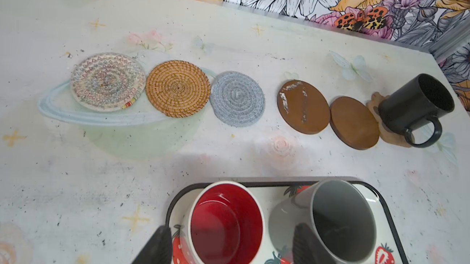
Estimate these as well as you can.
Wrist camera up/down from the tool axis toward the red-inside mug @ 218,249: down
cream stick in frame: no
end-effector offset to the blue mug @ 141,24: not found
